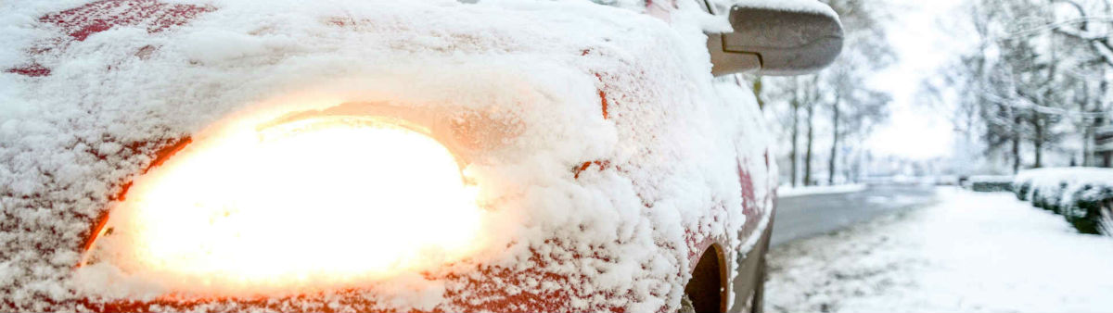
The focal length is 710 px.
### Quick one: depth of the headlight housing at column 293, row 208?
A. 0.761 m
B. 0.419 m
A.

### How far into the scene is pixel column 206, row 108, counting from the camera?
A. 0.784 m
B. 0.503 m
A.

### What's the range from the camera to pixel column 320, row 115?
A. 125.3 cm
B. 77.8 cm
B.

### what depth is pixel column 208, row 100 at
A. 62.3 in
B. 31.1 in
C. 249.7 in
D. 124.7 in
B.

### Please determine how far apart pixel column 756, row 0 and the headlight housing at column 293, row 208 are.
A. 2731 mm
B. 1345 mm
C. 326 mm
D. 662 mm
D.

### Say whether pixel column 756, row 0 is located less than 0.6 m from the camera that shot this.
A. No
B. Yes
A.

